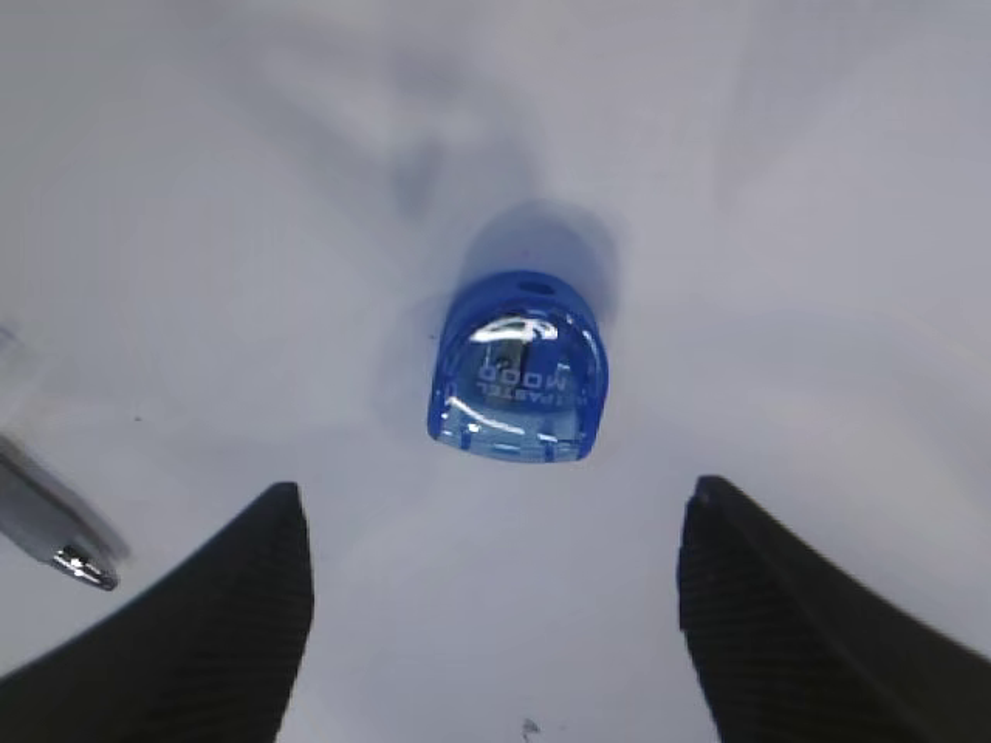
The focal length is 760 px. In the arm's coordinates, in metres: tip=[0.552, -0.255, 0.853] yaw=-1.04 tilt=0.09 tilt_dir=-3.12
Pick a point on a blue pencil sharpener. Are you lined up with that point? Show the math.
Blue pencil sharpener: pixel (521, 375)
Going straight down, the gripper lands at: (495, 376)
Gap right in the image: about 0.005 m
Gap up in the image: about 0.001 m
Image right, in the arm's axes = (cos(yaw), sin(yaw)) = (cos(-1.04), sin(-1.04)) = (0.506, -0.862)
Image up, in the arm's axes = (-sin(yaw), cos(yaw)) = (0.862, 0.506)
Move = gap right * image right + gap up * image up = 0.005 * (0.506, -0.862) + 0.001 * (0.862, 0.506) = (0.003, -0.004) m
Goal = tip + move = (0.552, -0.255) + (0.003, -0.004) = (0.555, -0.259) m
Length of the move = sqrt(0.003^2 + (-0.004)^2) = 0.005 m
Lined up (within 0.02 m)? 0.005 < 0.02, so yes
